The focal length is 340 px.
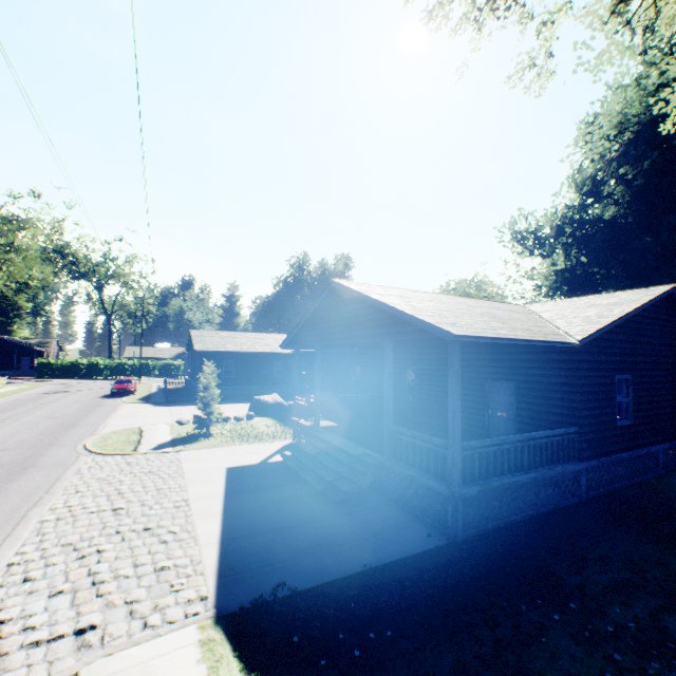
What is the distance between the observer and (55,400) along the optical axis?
28266 mm

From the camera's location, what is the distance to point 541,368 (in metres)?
10.9

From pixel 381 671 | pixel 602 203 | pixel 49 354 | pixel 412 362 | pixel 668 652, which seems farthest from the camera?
pixel 49 354

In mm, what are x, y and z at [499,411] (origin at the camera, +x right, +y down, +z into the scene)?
(5830, 2657, 12234)

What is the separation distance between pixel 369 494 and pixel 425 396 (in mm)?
6690

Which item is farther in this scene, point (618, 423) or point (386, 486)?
point (618, 423)

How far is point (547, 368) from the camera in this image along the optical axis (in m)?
10.7

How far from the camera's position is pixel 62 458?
12.7m

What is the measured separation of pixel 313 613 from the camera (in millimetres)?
5262

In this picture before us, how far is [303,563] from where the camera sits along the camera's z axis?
653 centimetres

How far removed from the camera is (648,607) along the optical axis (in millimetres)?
5504

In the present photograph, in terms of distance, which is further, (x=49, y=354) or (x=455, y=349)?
(x=49, y=354)

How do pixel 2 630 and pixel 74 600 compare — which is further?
pixel 74 600

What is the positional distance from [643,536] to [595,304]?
7.79m

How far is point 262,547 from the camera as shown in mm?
7043

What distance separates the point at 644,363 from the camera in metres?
11.9

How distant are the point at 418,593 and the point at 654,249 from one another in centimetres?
2658

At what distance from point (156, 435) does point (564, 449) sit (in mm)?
16620

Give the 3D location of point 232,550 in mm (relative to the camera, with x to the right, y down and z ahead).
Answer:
(-2149, 4351, 6910)

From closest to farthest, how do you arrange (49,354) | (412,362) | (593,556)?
(593,556), (412,362), (49,354)

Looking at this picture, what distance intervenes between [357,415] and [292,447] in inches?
162

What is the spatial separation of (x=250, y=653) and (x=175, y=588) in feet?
6.67

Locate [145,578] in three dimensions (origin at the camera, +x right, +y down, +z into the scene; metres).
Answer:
(-3.39, 4.23, 5.95)
